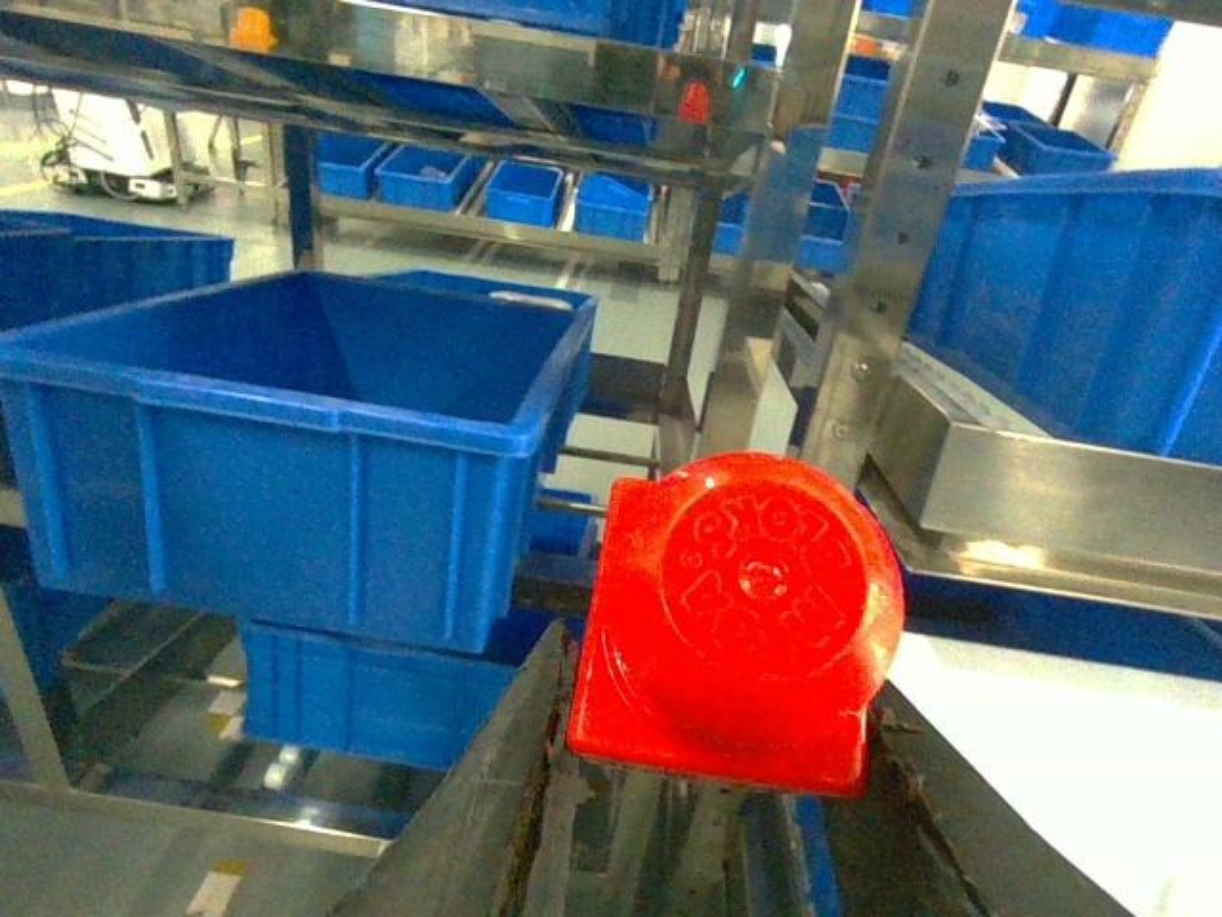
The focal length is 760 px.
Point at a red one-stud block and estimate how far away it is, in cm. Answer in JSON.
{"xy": [745, 629], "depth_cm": 7.2}
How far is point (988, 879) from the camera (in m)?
0.06
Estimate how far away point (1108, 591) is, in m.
0.50
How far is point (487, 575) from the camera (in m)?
0.51
